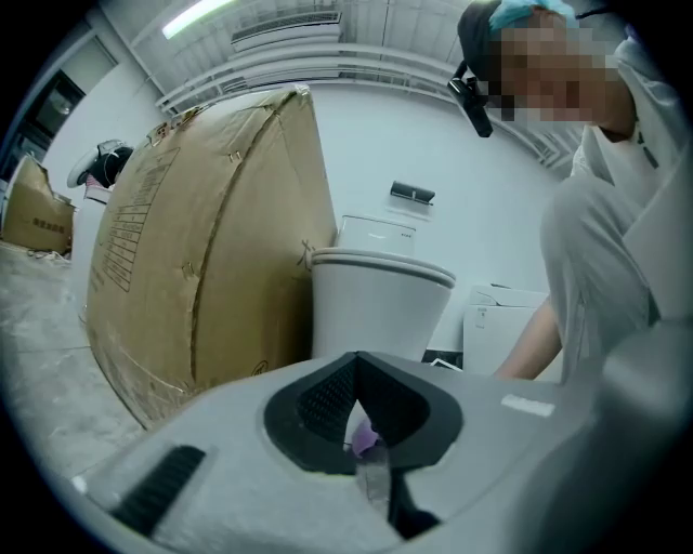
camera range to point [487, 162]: 1.133 m.
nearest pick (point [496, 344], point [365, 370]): Point [365, 370].
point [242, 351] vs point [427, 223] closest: Point [242, 351].
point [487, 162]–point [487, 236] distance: 0.847 m.
